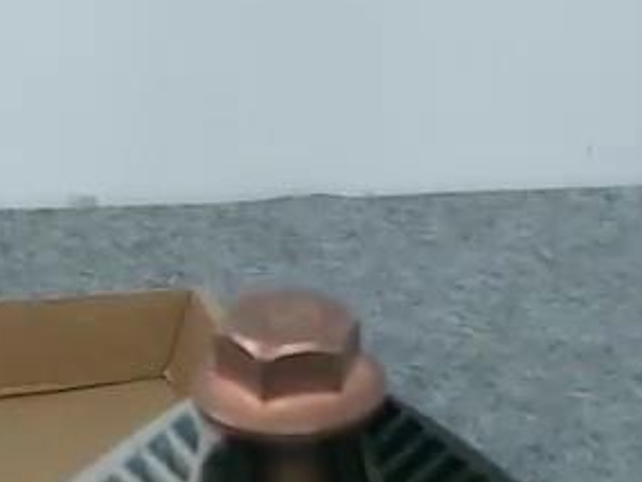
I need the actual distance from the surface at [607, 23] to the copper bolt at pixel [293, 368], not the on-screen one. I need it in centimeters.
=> 64 cm
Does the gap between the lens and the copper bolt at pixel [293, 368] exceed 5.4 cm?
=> yes
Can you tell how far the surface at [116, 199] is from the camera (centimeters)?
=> 61 cm
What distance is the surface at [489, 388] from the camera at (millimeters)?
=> 494 mm
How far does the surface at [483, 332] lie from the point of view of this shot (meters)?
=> 0.53 m
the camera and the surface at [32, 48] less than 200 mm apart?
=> no
